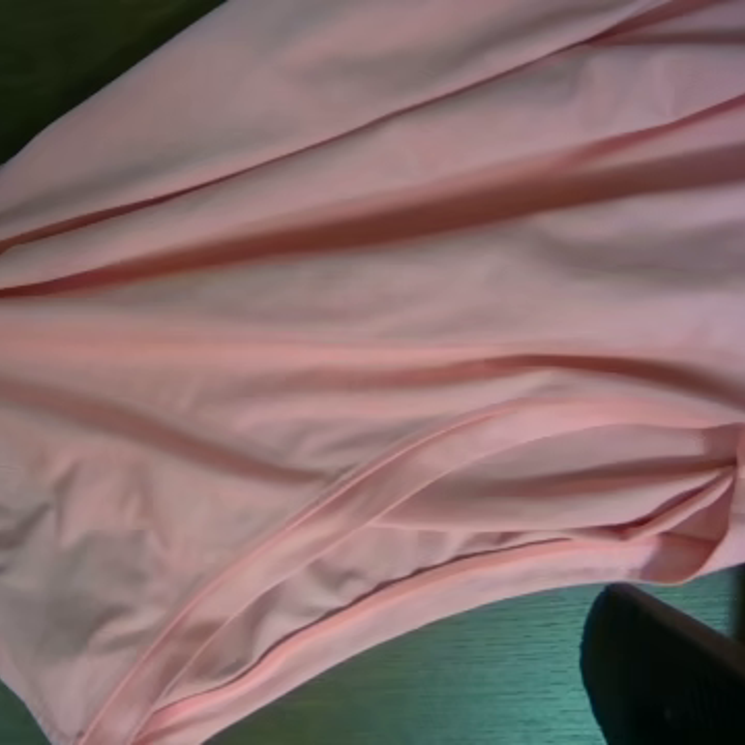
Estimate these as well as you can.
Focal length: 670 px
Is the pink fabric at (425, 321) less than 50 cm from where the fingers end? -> yes
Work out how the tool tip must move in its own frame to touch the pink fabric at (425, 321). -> right: 6.1 cm, down: 3.0 cm, forward: 20.1 cm
